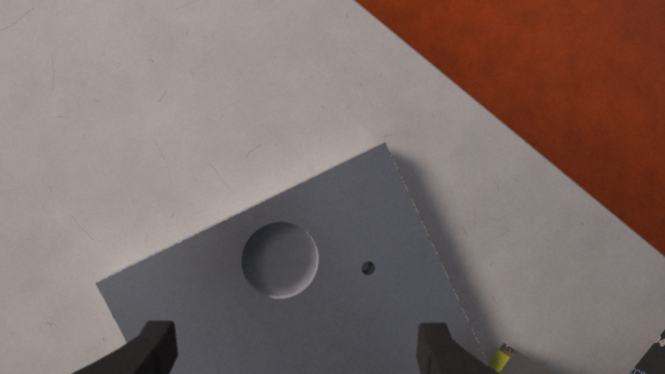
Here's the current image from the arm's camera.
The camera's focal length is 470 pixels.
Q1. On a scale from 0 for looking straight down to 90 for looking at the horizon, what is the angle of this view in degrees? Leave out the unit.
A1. 10

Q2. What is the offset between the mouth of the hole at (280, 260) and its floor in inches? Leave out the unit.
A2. 0.3

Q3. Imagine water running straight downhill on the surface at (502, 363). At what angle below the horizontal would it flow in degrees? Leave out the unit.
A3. 90

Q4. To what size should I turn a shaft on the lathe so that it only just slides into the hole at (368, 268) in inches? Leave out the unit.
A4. 0.4

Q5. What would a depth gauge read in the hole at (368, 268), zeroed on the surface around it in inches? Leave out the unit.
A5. 0.6

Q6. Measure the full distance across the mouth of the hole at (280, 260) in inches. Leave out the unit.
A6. 2.0

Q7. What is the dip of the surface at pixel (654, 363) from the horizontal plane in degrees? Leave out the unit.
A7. 90

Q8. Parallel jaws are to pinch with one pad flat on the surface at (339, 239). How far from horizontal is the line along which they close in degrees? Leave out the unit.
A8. 90

